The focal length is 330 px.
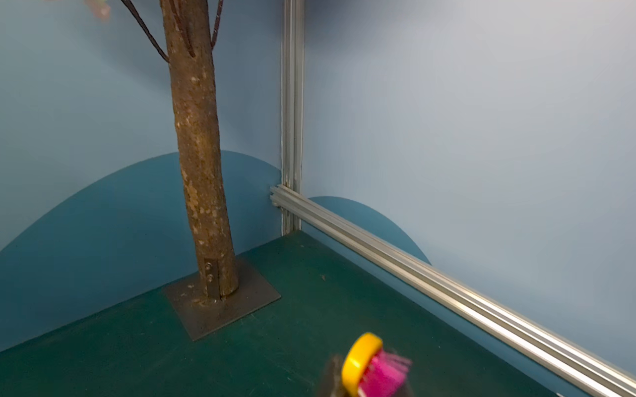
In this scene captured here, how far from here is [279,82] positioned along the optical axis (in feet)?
2.277

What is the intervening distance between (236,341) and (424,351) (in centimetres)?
28.0

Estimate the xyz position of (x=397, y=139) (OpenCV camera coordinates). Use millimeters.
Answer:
(140, -97, 561)

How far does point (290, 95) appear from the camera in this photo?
0.701 meters

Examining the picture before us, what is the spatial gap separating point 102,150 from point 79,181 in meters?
0.051

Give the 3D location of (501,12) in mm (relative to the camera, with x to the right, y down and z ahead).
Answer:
(237, -224, 395)

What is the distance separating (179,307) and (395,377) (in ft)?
1.831

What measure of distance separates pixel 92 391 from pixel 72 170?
0.273 m

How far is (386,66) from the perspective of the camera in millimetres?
548

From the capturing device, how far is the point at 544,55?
0.368 m

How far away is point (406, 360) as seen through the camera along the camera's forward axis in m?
0.484

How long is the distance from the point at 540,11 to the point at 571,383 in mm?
419

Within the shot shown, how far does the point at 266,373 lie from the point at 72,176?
0.375 m

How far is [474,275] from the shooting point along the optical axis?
50.1 centimetres

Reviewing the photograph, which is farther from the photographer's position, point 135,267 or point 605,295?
point 135,267

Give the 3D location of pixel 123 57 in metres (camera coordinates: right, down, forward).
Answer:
(-0.278, -0.193, 0.513)

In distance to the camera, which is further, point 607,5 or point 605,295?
point 605,295

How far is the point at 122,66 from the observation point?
1.693ft

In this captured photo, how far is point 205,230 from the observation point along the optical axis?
527 millimetres

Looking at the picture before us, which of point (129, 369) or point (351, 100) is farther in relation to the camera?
point (351, 100)

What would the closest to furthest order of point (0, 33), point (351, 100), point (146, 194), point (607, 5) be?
1. point (607, 5)
2. point (0, 33)
3. point (146, 194)
4. point (351, 100)

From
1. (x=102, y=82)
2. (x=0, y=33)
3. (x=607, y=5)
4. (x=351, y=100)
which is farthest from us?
(x=351, y=100)

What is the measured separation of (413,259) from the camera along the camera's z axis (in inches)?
21.76
